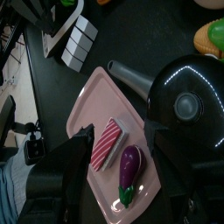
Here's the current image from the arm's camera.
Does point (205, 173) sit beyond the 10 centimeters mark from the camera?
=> no
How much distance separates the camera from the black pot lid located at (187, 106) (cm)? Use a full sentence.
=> The z-distance from the camera to the black pot lid located at (187, 106) is 16.1 centimeters.
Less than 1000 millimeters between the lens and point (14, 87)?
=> no
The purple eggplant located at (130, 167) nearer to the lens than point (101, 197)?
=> yes
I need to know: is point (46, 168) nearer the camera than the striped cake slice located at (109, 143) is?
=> yes
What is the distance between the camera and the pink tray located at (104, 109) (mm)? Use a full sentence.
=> From the lens, the pink tray located at (104, 109) is about 303 millimeters away.
